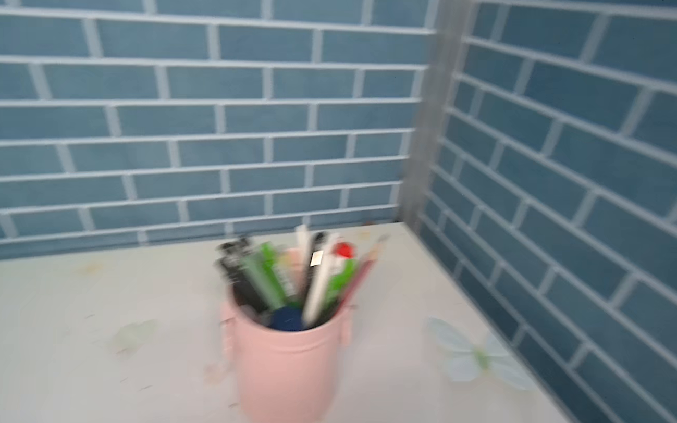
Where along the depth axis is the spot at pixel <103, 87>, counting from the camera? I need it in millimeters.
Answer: 403 millimeters
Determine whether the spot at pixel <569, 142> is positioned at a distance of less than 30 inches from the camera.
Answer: Yes
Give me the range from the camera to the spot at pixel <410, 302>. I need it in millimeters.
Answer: 448 millimeters
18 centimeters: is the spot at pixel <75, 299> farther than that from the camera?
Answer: Yes
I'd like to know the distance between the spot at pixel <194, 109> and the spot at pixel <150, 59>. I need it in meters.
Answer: 0.068 meters
